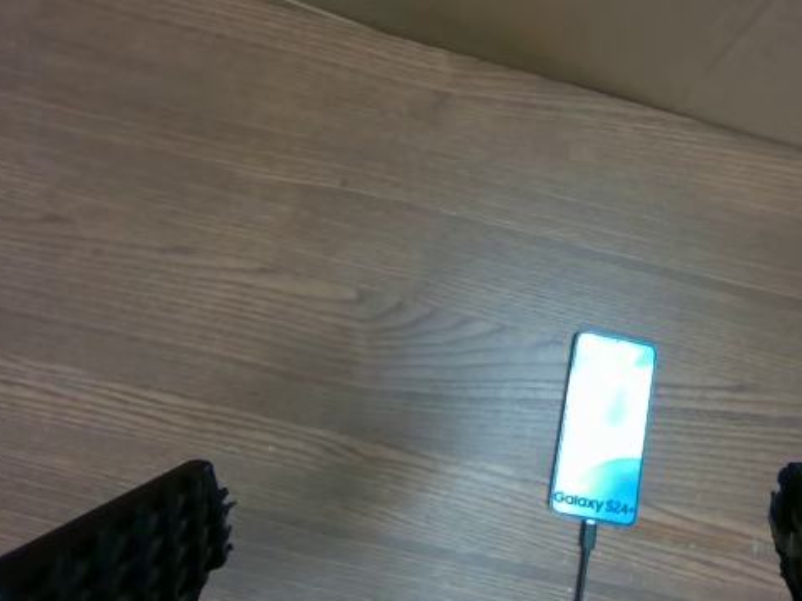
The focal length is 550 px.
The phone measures 7 centimeters across.
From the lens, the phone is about 49 centimeters away.
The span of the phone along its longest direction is 16 centimeters.
